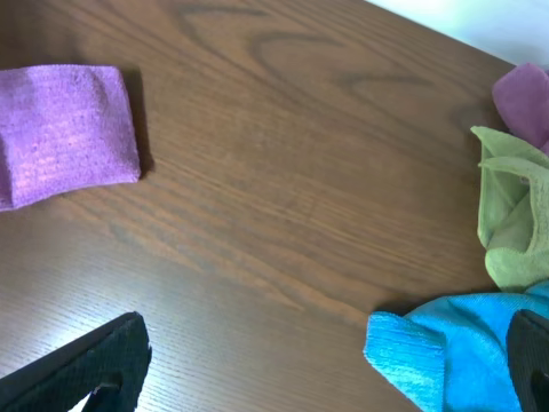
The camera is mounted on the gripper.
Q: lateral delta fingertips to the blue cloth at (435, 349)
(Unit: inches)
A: From here, 3.9 inches right.
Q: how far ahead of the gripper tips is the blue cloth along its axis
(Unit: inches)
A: 6.8 inches.
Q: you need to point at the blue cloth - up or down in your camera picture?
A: Go down.
